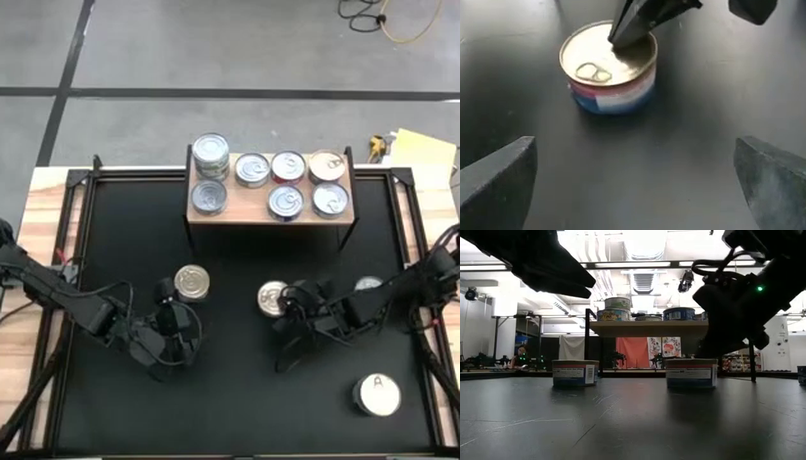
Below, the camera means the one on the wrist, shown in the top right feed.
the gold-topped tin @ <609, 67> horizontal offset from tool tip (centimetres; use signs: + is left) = +1.0
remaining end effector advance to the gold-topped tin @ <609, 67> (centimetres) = 17.5
